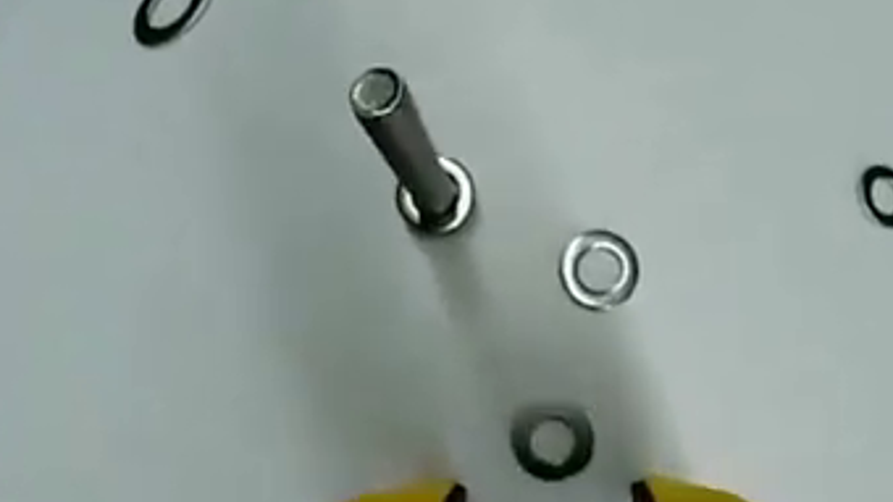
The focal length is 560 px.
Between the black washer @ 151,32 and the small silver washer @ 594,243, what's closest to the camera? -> small silver washer
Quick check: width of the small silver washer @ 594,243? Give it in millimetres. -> 19
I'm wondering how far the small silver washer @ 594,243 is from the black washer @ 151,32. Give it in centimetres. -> 17.4
